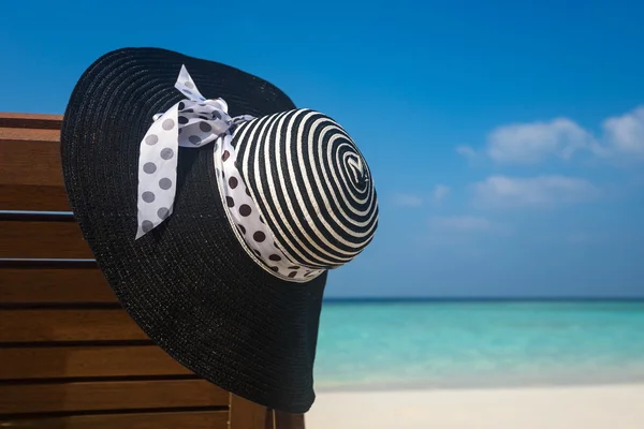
Taking its longest dimension, the ribbon tail seen at [158, 172] measures about 134mm.
The maximum extent of the black sun hat is roughly 426mm.
The estimated depth of the ribbon tail seen at [158, 172] from the camera is 1080mm.
Seen from the camera, the black sun hat lies at a depth of 1105mm.
The real width of the ribbon tail seen at [158, 172] is roughly 40mm.
